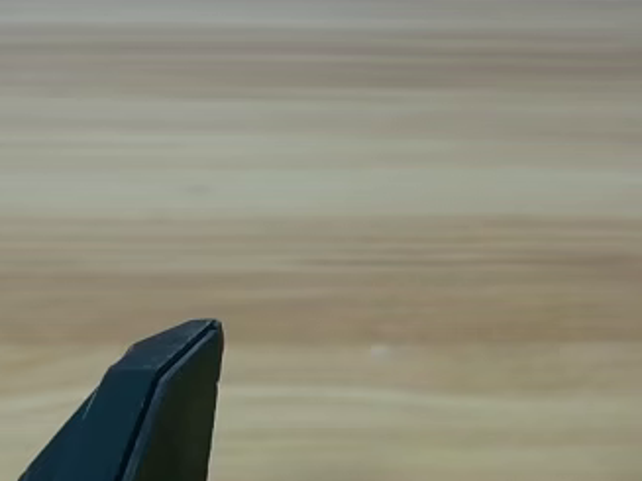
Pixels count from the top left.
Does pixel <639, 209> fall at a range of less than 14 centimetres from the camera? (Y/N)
N
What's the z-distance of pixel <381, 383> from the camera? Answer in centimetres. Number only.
18.9
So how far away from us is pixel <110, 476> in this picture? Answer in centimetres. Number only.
8.3
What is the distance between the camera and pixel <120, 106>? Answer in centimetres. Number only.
32.3
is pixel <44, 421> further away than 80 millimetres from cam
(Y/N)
Y
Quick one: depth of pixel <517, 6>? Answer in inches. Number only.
17.1
